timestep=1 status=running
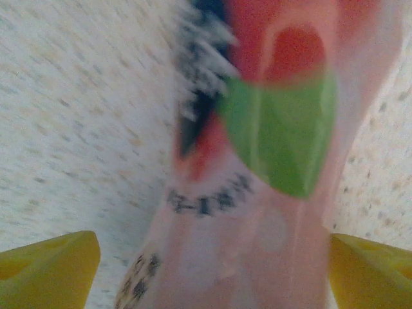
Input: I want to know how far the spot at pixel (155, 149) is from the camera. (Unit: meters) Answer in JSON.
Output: {"result_m": 0.126}
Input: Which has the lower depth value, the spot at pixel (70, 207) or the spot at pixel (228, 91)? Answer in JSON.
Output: {"result": "spot at pixel (228, 91)"}
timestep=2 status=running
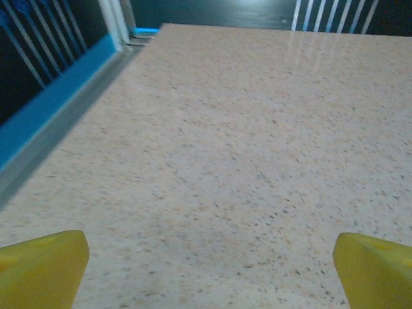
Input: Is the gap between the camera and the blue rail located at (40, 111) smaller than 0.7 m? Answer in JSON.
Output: {"result": true}
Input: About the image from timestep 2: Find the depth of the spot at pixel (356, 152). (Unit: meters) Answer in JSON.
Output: {"result_m": 0.240}
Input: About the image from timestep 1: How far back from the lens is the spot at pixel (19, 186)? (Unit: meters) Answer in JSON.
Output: {"result_m": 0.140}
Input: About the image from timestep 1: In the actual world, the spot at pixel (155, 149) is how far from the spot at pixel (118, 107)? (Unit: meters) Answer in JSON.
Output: {"result_m": 0.029}
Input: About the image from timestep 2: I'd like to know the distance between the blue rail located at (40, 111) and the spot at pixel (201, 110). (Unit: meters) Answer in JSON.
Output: {"result_m": 0.236}
